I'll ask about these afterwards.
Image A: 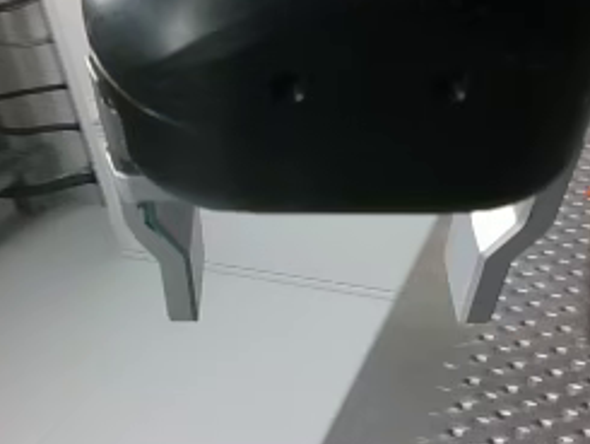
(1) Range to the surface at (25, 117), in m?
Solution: I'd estimate 2.04m.
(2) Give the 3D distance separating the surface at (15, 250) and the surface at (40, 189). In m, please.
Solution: Roughly 0.19m in a straight line.
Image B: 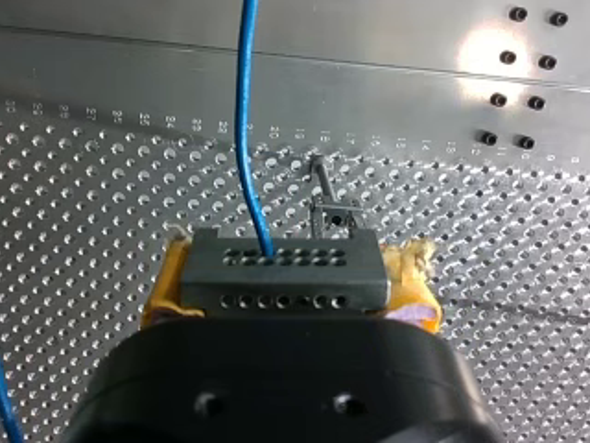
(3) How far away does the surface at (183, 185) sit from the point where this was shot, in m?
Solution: I'd estimate 0.44m.
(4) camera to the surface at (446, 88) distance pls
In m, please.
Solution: That's 0.42m.
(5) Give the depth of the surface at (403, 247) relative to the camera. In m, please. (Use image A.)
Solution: I'd say 1.55m.
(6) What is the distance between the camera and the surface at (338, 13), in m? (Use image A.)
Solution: The camera is 0.08m from the surface at (338, 13).
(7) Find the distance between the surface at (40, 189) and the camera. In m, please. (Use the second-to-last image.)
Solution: 2.09m.
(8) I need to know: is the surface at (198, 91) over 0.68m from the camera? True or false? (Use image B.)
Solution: False
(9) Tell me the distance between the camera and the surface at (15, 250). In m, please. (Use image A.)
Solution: 2.02m or so.
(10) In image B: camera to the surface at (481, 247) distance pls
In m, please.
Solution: I'd estimate 0.47m.
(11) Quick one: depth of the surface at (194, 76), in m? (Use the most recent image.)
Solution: 0.41m from the camera.
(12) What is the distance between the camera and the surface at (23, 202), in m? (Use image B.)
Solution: Approximately 0.44m.
